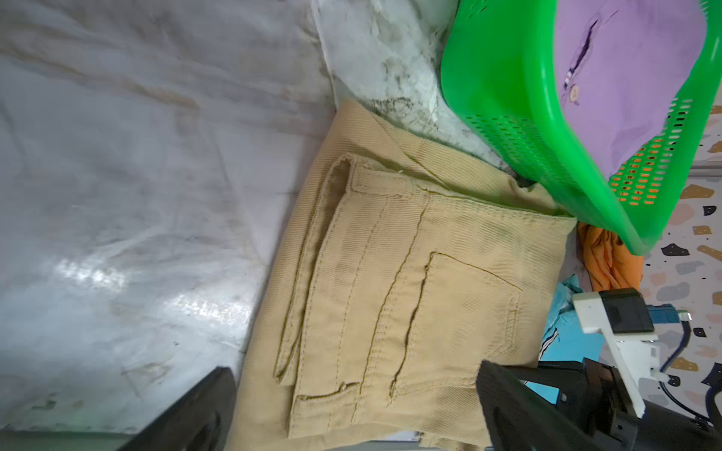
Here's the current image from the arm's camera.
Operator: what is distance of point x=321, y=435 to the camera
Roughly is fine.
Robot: 20 centimetres, roughly.
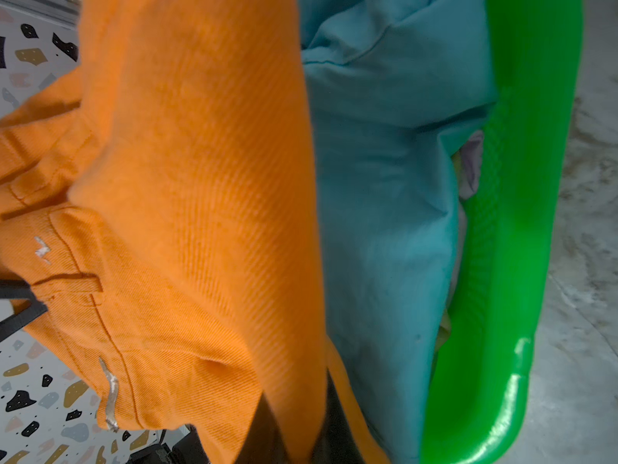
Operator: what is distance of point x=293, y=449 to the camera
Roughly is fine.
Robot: 6 centimetres, roughly.
